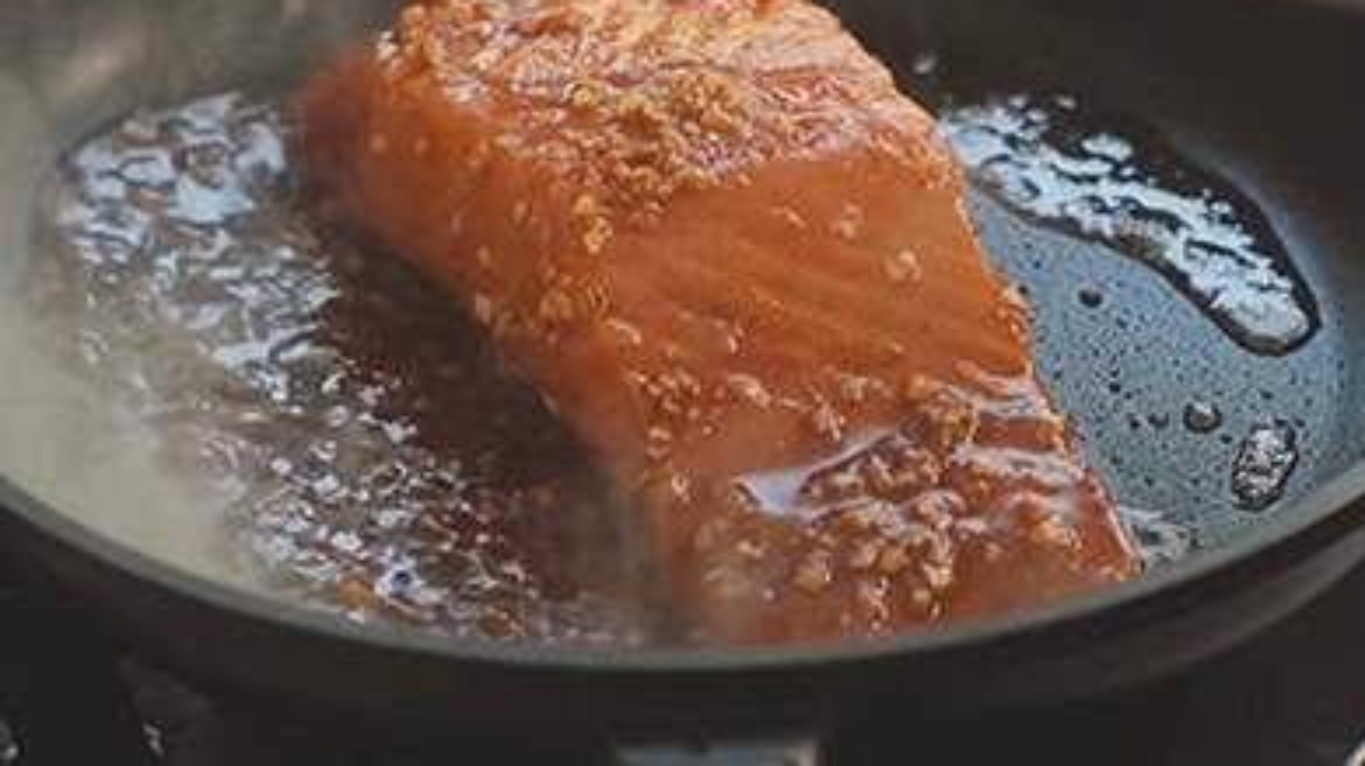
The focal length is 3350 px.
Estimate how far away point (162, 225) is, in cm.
61.8
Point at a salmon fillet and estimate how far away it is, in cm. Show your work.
Pixel: (729, 295)
Opposite edges: (407, 8), (1051, 596)
Span in pixels = √((1051 - 407)² + (596 - 8)²) = 872 px
Real span ≈ 14.5 cm
Depth = focal length × real span / span in pixels = 3350 × 14.5 / 872 = 55.7 cm
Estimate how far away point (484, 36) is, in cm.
61.0
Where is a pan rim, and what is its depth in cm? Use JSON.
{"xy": [288, 617], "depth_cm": 44.9}
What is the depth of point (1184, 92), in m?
0.667
